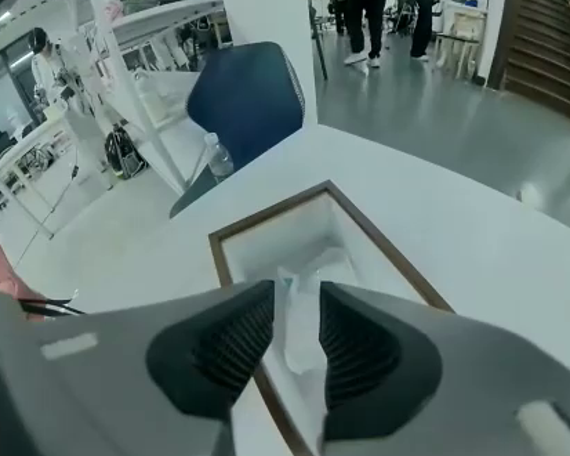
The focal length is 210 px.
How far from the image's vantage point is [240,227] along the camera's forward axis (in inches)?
7.60

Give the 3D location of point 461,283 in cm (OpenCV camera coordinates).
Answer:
(20.4, 7.6, 20.2)

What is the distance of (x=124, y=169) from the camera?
4.988ft

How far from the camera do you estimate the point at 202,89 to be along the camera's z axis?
0.625 metres

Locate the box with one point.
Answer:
(268, 212)

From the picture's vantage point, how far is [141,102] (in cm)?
59.2

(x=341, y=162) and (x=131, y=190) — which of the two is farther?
(x=131, y=190)

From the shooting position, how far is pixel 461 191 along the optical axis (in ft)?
0.860

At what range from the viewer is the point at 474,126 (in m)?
1.039

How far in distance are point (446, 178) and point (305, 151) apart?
25.7 cm

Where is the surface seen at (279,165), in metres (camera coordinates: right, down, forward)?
(-0.011, -0.113, 0.365)

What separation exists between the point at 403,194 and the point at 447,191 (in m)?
0.076

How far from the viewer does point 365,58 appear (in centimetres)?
183.3

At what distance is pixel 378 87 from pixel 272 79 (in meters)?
1.577

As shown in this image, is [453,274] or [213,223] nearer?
[453,274]

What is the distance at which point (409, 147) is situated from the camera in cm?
108.2

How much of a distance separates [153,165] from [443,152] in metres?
2.041

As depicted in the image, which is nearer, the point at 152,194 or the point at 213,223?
the point at 213,223
